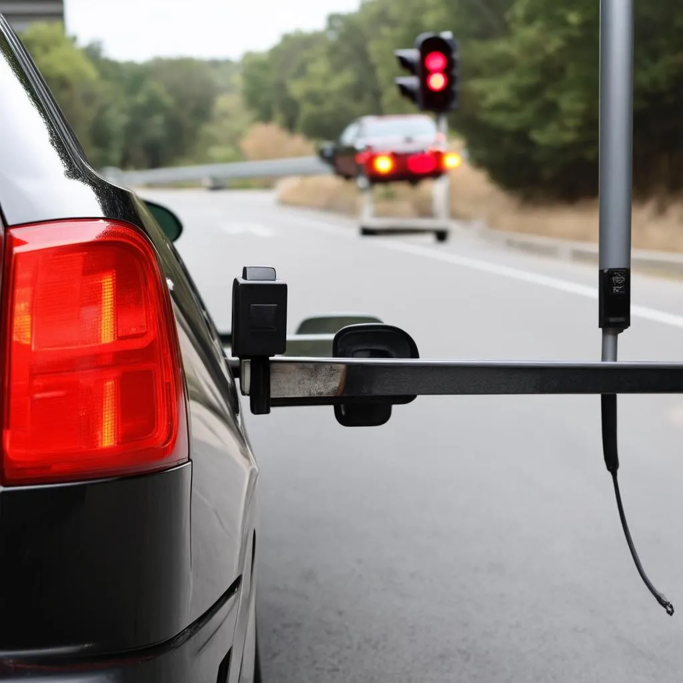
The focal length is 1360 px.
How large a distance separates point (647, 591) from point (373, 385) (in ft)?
7.28

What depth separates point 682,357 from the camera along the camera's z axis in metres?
8.97

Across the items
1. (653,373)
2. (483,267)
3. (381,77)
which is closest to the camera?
(653,373)

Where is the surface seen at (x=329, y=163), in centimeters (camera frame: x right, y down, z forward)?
(-28, -420, 3200)

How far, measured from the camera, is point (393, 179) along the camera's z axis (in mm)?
26219

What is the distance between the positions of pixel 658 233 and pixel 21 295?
5.31 meters

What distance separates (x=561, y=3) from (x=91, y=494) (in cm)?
1032

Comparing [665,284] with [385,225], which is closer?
[665,284]

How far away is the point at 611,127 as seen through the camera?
2.63 metres

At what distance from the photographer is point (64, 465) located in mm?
1726

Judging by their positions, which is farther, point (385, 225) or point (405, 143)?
point (385, 225)

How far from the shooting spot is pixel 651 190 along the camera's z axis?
7.50 m

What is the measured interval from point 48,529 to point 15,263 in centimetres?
34

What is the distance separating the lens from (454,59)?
17.5m

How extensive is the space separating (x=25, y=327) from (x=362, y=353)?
88 cm

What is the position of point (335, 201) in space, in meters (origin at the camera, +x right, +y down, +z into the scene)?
(-0.19, -4.75, 46.12)

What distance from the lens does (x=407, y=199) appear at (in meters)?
39.0

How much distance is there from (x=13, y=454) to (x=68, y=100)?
72136mm

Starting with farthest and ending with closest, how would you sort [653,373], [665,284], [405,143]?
[405,143] > [665,284] > [653,373]

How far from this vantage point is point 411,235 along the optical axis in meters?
27.0

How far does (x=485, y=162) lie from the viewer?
31.6 meters

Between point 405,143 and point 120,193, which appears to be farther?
point 405,143

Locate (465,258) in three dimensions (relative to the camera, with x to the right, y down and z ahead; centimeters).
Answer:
(184, -123, 2003)
